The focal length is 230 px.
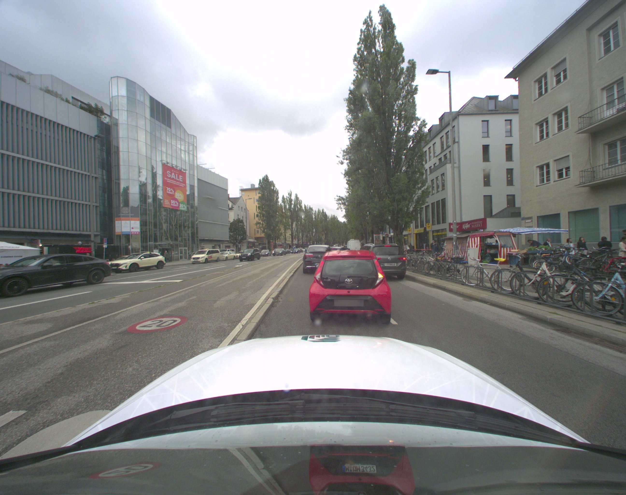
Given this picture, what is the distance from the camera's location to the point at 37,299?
8212 millimetres

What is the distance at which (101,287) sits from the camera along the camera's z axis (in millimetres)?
10738

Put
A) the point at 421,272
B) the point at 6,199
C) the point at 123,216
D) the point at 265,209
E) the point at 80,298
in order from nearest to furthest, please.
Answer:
the point at 80,298
the point at 421,272
the point at 6,199
the point at 123,216
the point at 265,209

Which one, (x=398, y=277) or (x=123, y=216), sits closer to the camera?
(x=398, y=277)

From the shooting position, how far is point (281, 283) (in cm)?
928

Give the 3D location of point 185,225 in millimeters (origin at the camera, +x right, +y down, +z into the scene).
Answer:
(-23379, -3645, 41470)

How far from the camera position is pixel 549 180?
73.6 feet

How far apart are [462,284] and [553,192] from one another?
19927mm

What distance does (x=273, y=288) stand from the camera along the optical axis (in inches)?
317

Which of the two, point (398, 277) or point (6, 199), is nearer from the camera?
point (398, 277)

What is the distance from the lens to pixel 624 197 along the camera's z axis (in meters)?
15.4

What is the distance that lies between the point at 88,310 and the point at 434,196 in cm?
3995

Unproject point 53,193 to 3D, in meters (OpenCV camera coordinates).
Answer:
(-31.71, -6.28, 28.16)

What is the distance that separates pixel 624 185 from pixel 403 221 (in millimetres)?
15522

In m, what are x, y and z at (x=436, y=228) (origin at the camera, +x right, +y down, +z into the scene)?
(18.32, -2.73, 35.97)

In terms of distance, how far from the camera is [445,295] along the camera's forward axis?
703cm

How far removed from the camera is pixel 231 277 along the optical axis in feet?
37.8

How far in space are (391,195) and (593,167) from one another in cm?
1576

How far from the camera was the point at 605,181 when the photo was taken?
15967 millimetres

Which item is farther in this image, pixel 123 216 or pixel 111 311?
pixel 123 216

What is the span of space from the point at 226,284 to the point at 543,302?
9.67 meters

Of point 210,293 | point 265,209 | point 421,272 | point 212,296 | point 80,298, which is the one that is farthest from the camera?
point 265,209

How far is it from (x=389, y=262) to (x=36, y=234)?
130ft
